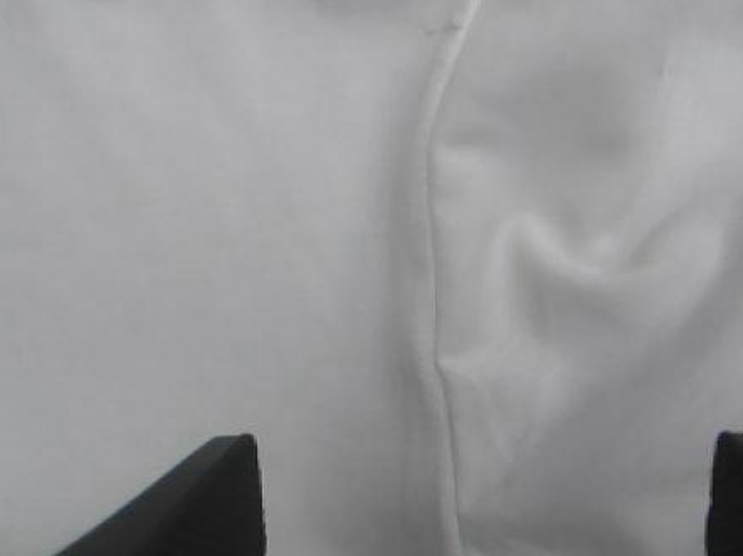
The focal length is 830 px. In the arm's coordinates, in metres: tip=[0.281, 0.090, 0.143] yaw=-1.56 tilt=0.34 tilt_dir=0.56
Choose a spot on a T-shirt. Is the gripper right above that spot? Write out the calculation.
T-shirt: at (481, 209)
Going straight down, the gripper lands at: (528, 397)
Offset right in the image ≈ -0.012 m
Offset up in the image ≈ 0.042 m
Image right, in the arm's axes = (cos(yaw), sin(yaw)) = (cos(-1.56), sin(-1.56)) = (0.011, -1.000)
Image up, in the arm's axes = (-sin(yaw), cos(yaw)) = (1.000, 0.011)
Move = offset right * image right + offset up * image up = -0.012 * (0.011, -1.000) + 0.042 * (1.000, 0.011) = (0.042, 0.012) m
Goal = tip + move = (0.281, 0.090) + (0.042, 0.012) = (0.323, 0.102) m
Length of the move = sqrt(0.042^2 + 0.012^2) = 0.044 m
Lined up (within 0.02 m)? 0.044 >= 0.02, so no
